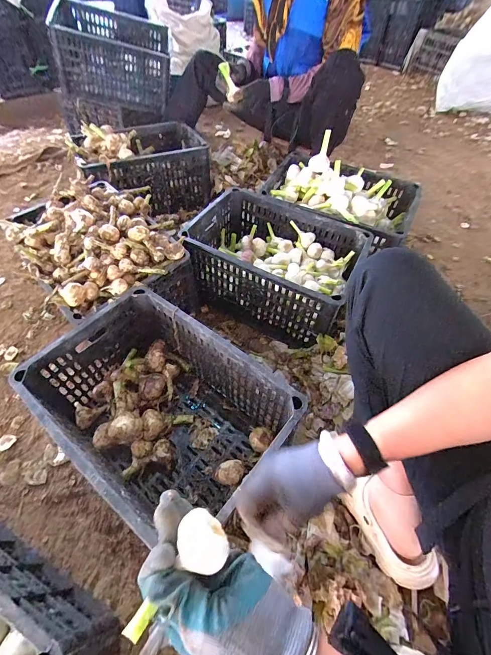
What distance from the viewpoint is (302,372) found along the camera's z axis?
0.80 meters

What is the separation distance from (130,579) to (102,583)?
0.05 meters

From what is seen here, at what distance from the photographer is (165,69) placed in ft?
4.26

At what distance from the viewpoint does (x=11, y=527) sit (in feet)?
1.92

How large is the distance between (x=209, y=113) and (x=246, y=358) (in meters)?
2.00

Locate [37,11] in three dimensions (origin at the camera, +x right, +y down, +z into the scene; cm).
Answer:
(-110.2, -167.6, 163.6)

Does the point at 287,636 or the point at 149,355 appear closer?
the point at 287,636

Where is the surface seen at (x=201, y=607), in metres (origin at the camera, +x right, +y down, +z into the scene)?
(-0.034, 0.215, 0.237)

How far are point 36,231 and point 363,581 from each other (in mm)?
983

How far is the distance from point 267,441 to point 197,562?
1.284ft

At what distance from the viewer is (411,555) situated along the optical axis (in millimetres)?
492

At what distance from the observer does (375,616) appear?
48.7cm

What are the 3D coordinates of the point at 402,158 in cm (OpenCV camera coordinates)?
(85.6, -91.6, 167.5)

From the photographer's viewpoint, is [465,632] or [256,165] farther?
[256,165]

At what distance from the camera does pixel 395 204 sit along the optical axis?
3.576 ft

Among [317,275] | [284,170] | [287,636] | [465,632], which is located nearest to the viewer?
[287,636]

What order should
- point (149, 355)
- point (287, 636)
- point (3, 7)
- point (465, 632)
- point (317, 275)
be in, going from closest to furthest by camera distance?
1. point (287, 636)
2. point (465, 632)
3. point (149, 355)
4. point (317, 275)
5. point (3, 7)

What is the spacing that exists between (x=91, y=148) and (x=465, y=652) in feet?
4.68

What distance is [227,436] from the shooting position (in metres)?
0.68

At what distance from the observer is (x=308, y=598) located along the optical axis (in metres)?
0.48

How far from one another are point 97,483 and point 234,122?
7.127ft

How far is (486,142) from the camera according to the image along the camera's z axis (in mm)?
1945

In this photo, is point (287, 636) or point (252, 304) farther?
point (252, 304)
